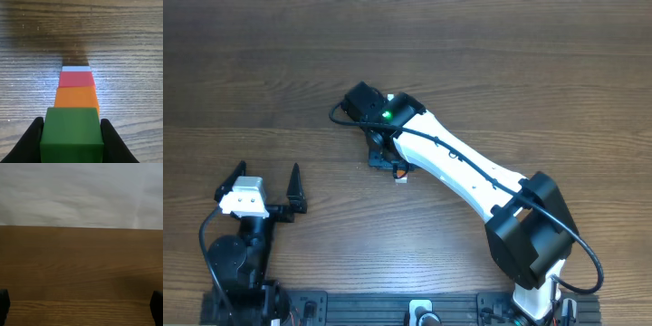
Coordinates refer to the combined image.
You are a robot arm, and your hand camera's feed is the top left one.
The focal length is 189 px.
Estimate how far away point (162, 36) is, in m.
0.170
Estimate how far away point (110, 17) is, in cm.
16.4
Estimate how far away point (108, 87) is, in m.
0.188
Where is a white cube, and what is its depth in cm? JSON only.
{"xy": [76, 70], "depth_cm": 16.3}
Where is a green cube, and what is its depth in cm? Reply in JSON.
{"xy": [72, 141], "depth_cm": 7.6}
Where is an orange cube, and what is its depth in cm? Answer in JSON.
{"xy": [76, 97], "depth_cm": 11.5}
